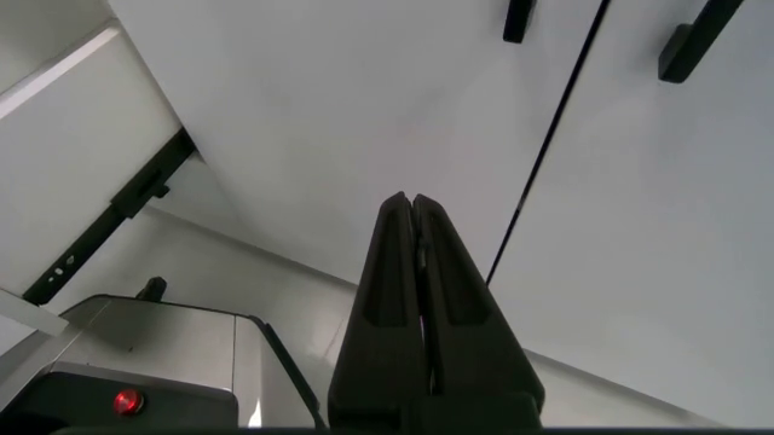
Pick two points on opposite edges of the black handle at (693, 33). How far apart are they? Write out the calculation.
Real size ≈ 1.6 cm
Endpoints: (680, 24), (711, 46)
Size in the image = √((711 − 680)² + (46 − 24)²) = 38 px
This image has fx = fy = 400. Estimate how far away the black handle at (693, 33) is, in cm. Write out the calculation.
Distance from the camera = focal length × real size / size in the image = 400 × 1.6 / 38 = 16.8 cm
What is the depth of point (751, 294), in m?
0.280
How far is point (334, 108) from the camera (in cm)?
30.5
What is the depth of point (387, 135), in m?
0.304
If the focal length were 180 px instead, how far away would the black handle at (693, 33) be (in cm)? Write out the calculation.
Distance from the camera = focal length × real size / size in the image = 180 × 1.6 / 38 = 7.6 cm
